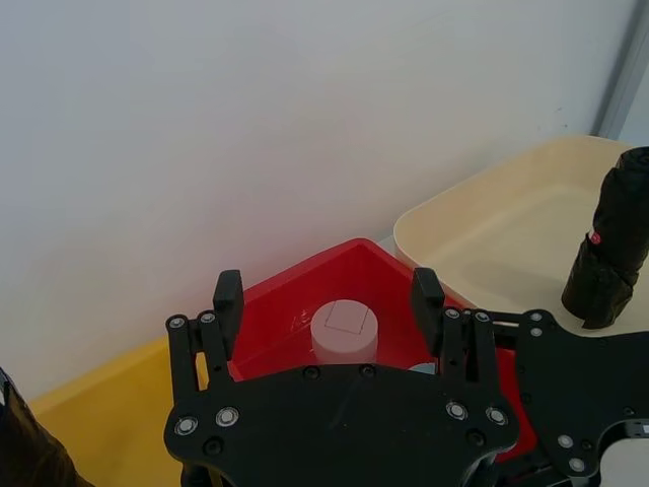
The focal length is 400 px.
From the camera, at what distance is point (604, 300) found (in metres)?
0.347

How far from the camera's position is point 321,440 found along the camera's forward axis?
3.75 inches

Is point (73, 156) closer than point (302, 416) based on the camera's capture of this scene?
No

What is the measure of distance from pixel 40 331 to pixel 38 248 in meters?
0.069

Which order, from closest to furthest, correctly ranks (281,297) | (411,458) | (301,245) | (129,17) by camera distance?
1. (411,458)
2. (129,17)
3. (281,297)
4. (301,245)

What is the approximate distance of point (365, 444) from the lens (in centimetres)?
9.4

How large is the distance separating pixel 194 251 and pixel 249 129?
0.115 meters

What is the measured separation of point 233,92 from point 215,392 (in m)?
0.254

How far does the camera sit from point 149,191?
0.302 meters

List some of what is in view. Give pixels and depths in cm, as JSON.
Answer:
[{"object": "beige tray", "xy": [477, 234], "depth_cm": 48.1}]

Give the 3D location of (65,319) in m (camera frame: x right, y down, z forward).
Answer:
(-0.201, 0.063, 0.305)

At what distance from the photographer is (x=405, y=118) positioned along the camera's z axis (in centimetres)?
43.1

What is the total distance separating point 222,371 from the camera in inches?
5.13

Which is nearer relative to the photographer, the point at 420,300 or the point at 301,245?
the point at 420,300

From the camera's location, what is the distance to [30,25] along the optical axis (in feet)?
0.731

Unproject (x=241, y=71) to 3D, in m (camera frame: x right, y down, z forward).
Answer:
(-0.064, -0.126, 0.304)

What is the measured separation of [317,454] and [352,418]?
1.2cm

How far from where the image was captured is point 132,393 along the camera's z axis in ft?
0.987
